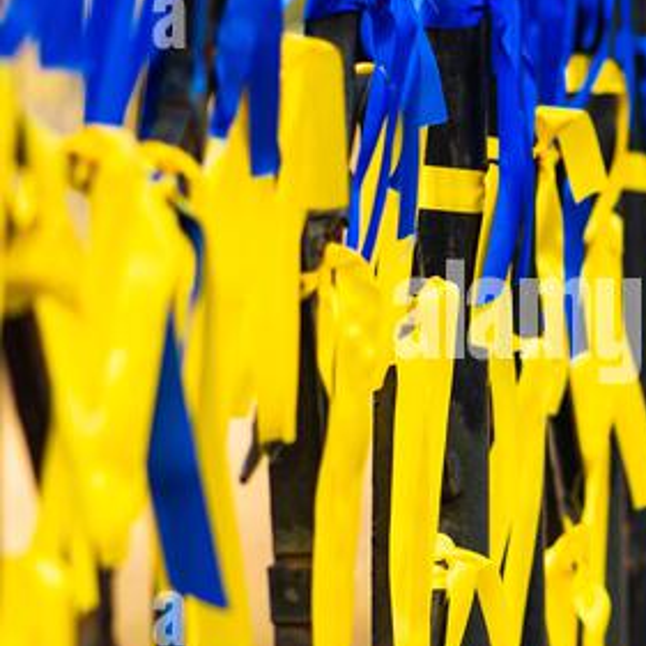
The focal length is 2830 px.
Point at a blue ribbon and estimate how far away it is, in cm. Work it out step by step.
Location: (180, 472)
Edge pixels: (180, 219), (194, 596)
Size in the image = sqrt((194 - 180)**2 + (596 - 219)**2) = 377 px
Actual size ~ 14.6 cm
Depth = focal length * actual size / size in the image = 2830 * 14.6 / 377 = 109.6 cm
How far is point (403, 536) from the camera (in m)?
1.230
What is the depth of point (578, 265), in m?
1.389
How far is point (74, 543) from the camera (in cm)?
105.6
